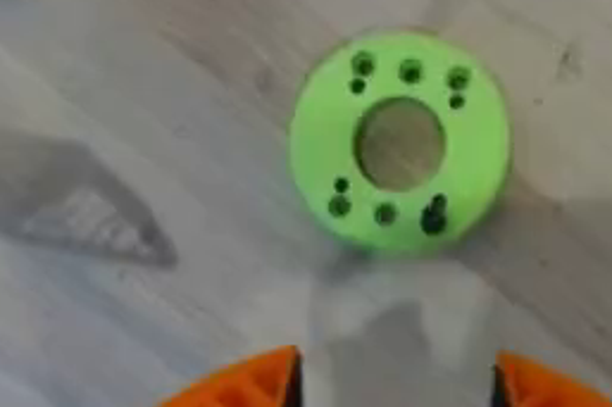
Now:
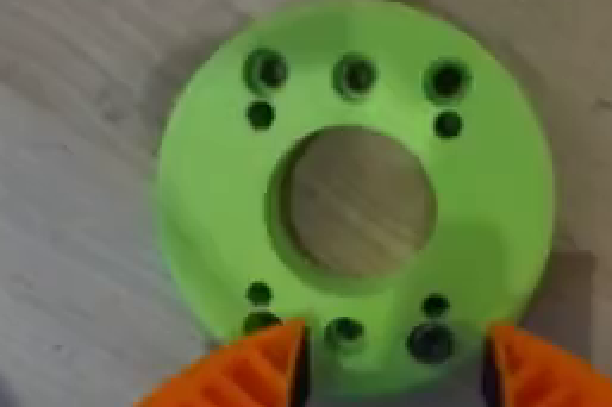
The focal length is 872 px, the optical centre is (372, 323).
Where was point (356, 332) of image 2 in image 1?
[392, 214]
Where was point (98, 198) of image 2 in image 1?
[247, 135]
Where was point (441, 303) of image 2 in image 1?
[442, 198]
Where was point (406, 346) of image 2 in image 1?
[422, 221]
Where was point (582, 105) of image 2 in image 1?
[526, 102]
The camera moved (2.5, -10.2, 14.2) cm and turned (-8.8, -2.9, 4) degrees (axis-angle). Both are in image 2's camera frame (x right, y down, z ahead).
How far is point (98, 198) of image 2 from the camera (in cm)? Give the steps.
Same point in image 1: (247, 135)
Lens distortion: small
Without the rotation = (247, 135) rotated by (8.8, 2.9, -4) degrees = (269, -1)
Parallax in y = -1 - 198 = -199 px
Pixels from centre = -1 - 323 = -324 px
Depth = (focal length * move down - pixels from centre * move ahead) / parallax = (872 * (-10.2) - (-324) * 14.2) / (-199) = (-8894.4 - (-4600.8)) / (-199) = -4293.6 / (-199) = 21.6 cm
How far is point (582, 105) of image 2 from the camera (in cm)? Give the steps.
Same point in image 1: (526, 102)
Lens distortion: small
Without the rotation = (526, 102) rotated by (8.8, 2.9, -4) degrees = (560, -63)
Parallax in y = -63 - 105 = -168 px
Pixels from centre = -63 - 323 = -386 px
Depth = (focal length * move down - pixels from centre * move ahead) / parallax = (872 * (-10.2) - (-386) * 14.2) / (-168) = (-8894.4 - (-5481.2)) / (-168) = -3413.2 / (-168) = 20.3 cm
